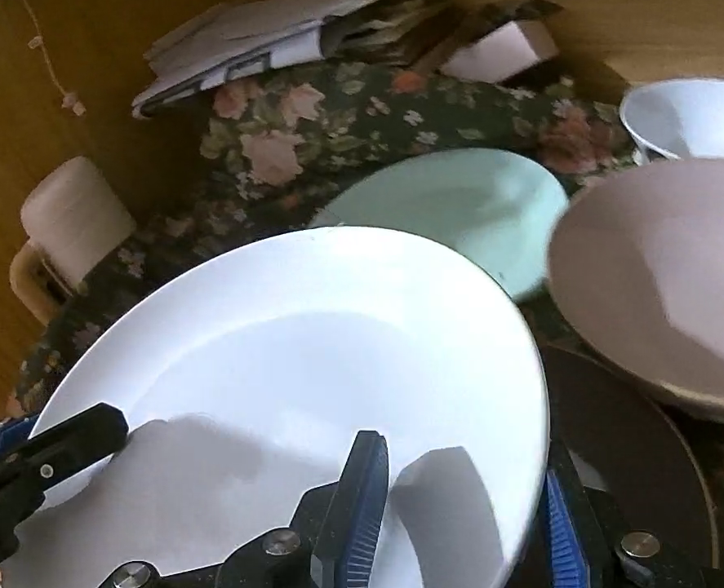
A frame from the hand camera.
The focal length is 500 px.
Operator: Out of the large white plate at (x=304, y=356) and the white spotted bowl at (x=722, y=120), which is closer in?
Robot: The large white plate.
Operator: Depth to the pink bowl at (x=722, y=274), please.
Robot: 8.1 inches.
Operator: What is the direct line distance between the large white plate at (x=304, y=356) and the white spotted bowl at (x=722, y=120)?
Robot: 13.3 inches.
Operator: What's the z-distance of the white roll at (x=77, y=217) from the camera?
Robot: 13.9 inches.
